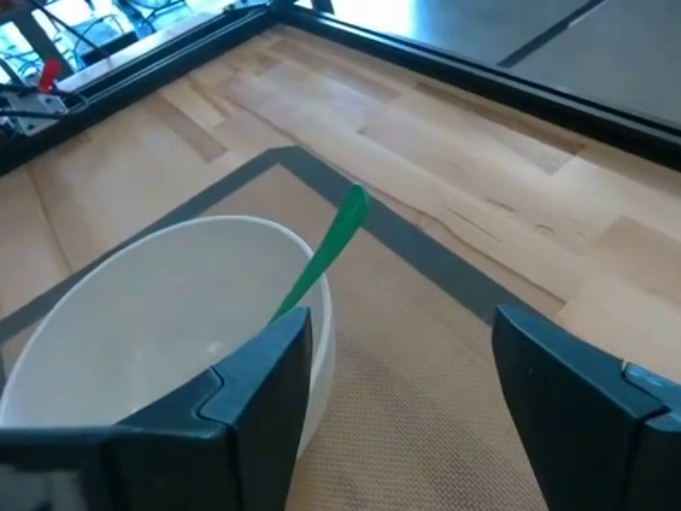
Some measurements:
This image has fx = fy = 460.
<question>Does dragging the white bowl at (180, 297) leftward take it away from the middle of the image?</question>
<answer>yes</answer>
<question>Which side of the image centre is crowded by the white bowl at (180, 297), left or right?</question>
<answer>left</answer>
